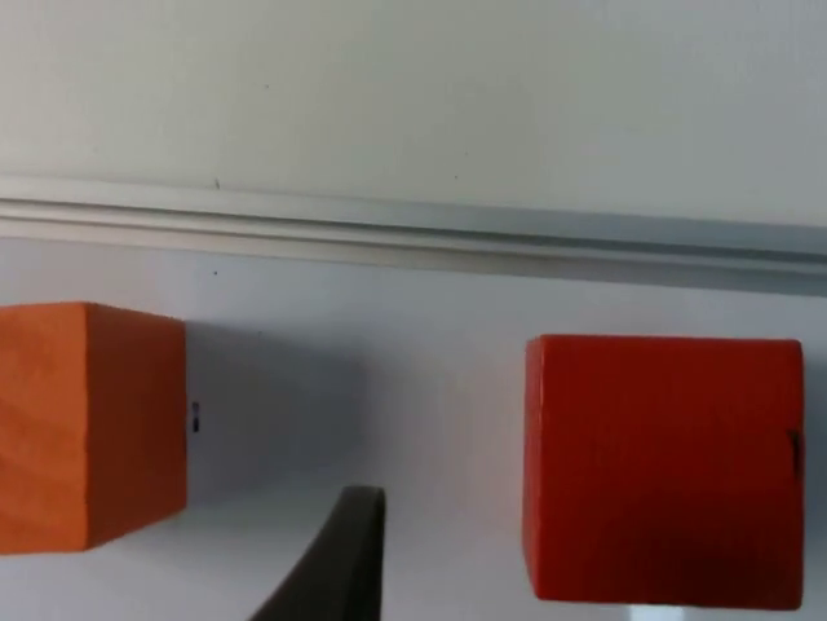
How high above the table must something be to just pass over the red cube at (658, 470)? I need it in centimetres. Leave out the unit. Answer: 5.4
